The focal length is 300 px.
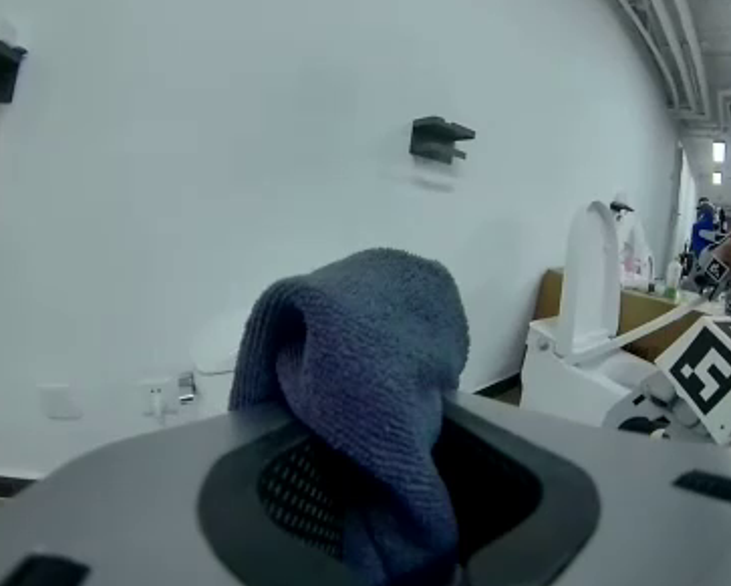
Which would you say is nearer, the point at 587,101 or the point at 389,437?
the point at 389,437

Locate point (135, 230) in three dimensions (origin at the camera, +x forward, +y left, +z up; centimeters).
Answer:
(54.1, 47.4, 11.3)

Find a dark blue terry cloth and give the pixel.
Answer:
[367,337]

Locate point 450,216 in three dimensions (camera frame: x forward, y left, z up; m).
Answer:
(0.934, -0.274, 0.246)

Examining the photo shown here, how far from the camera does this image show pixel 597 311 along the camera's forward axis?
99.8 cm

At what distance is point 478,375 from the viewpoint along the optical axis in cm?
128.0

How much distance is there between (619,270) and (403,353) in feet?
4.408

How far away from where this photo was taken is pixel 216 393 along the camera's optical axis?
1.376 ft

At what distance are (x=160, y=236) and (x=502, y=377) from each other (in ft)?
4.832

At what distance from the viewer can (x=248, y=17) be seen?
484mm

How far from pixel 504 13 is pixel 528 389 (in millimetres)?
1453

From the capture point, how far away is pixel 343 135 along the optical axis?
2.252ft

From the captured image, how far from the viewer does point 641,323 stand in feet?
3.050

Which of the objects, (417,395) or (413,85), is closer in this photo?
(417,395)

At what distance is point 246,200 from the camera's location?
2.075 ft

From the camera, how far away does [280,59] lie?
55.4 cm

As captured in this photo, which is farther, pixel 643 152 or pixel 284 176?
pixel 643 152

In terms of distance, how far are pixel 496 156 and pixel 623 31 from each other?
2.054m
